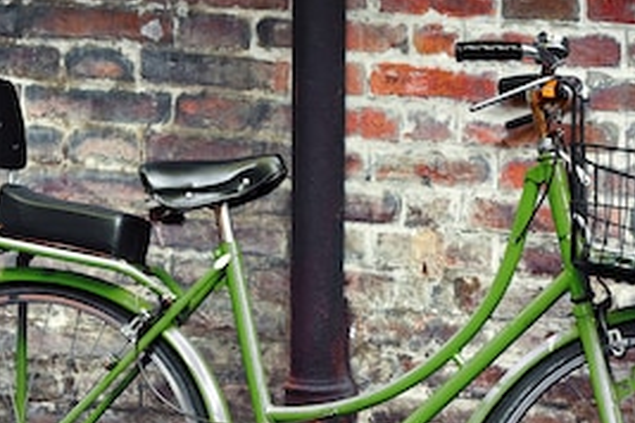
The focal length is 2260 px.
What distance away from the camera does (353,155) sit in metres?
5.32

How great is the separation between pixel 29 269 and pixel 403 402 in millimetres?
927

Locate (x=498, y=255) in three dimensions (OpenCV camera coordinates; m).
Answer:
(0.42, 0.10, 5.24)

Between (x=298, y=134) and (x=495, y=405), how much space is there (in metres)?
0.86

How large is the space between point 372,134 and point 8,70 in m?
0.94

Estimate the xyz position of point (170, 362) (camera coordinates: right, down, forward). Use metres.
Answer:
(-0.33, 0.33, 5.02)

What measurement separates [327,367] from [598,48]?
0.97m

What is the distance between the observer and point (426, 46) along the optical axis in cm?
525

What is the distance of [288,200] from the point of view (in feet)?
17.7

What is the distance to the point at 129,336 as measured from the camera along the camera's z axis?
16.4 ft

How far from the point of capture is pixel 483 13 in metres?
5.20

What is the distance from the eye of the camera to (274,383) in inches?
214

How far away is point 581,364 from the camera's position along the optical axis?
4804 mm

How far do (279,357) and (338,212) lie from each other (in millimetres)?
397

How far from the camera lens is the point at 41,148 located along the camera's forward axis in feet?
18.3

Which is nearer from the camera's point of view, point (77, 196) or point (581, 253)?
point (581, 253)

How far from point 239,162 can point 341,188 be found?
0.42 metres

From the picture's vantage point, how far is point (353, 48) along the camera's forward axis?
5299 millimetres

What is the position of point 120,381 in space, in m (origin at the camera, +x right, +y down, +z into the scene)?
(-0.44, 0.38, 5.06)
